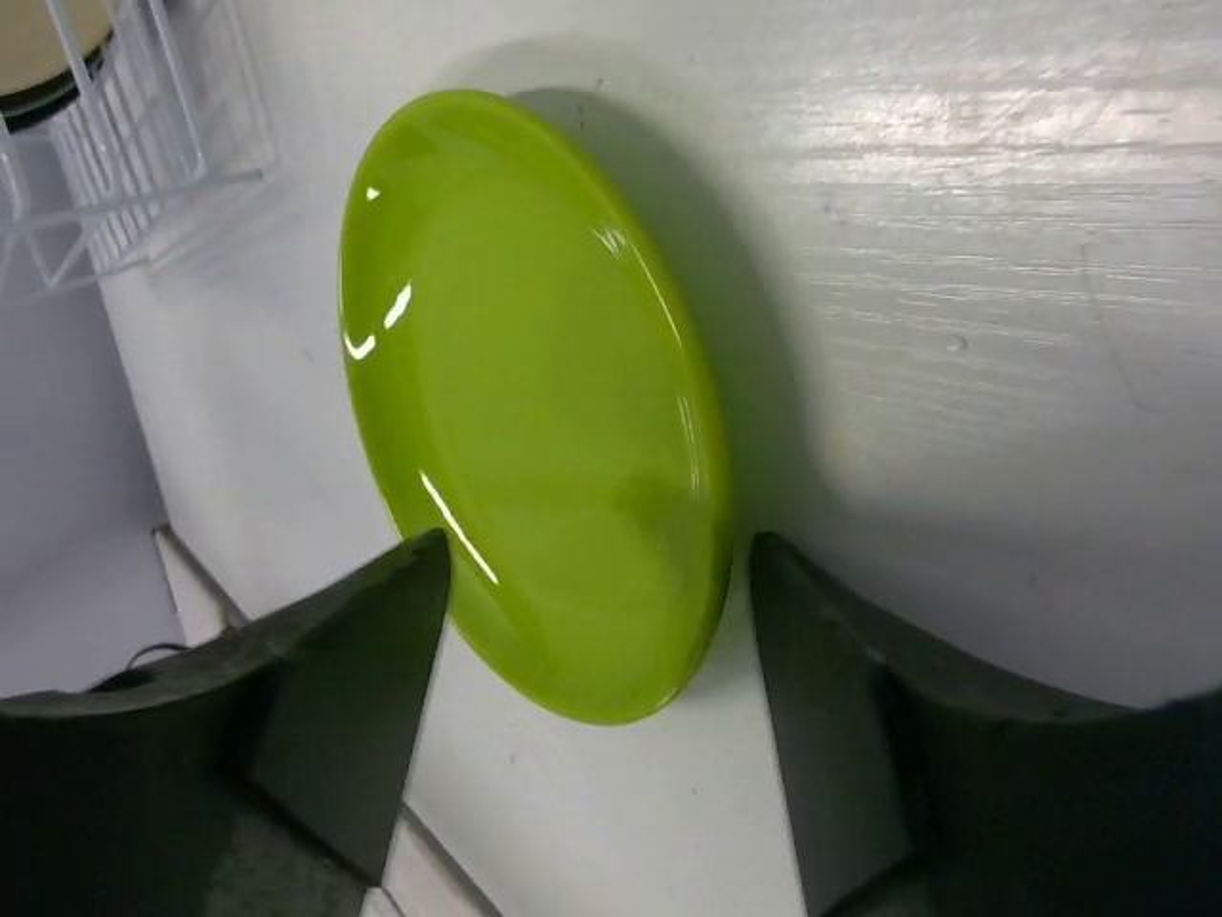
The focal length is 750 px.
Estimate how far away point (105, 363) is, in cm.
65.4
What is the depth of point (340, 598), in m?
0.104
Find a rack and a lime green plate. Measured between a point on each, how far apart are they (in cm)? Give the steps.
Rack: pixel (159, 132), depth ≈ 35.5 cm
Lime green plate: pixel (531, 390), depth ≈ 18.8 cm
Difference in the image plane ≈ 24.3 cm
Depth difference = 35.5 − 18.8 = 16.7 cm
Straight-line distance = √(difference in the image plane² + depth difference²) = √(24.3² + 16.7²) = 29.5 cm
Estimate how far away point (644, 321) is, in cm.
15.3
